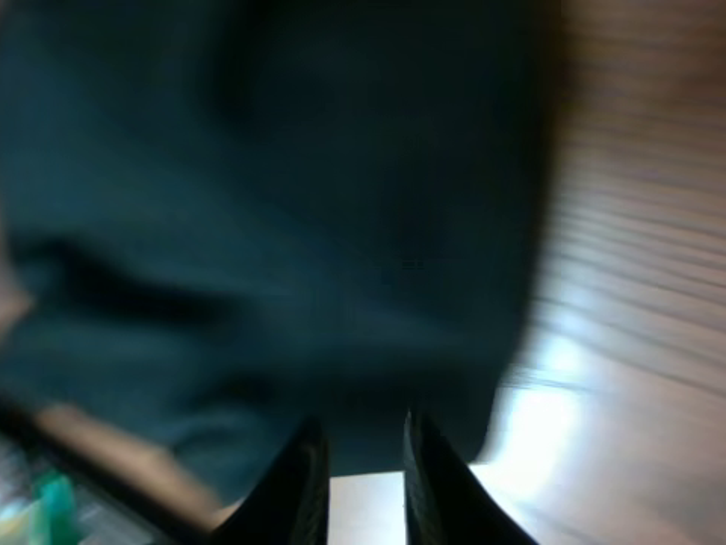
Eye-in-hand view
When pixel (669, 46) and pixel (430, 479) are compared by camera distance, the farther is pixel (669, 46).
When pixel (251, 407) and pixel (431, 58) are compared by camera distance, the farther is pixel (251, 407).
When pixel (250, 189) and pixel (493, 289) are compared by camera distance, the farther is pixel (250, 189).
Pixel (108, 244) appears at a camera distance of 24.0 cm.
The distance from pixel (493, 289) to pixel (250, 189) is 9.7 cm.
